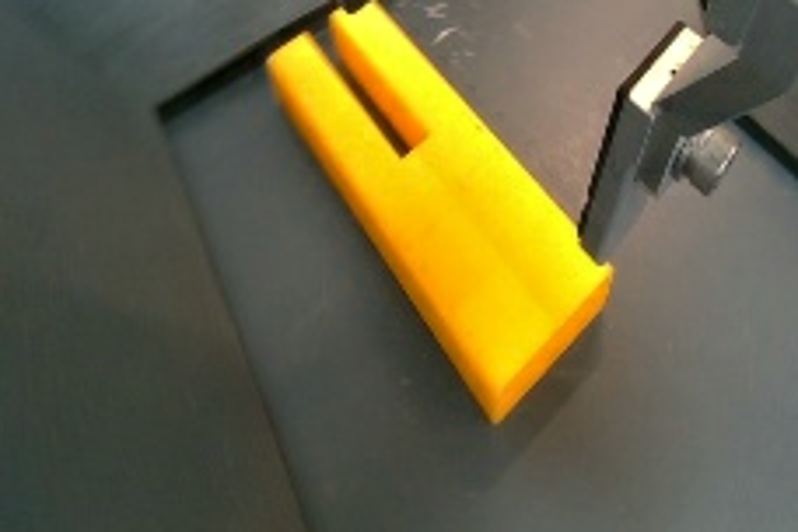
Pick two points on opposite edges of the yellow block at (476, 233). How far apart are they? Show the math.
Actual span ≈ 14.8 cm
Endpoints: (333, 18), (557, 356)
Span in the image = √((557 - 333)² + (356 - 18)²) = 405 px
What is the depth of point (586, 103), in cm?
24.3
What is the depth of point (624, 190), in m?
0.115
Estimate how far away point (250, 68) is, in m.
0.265
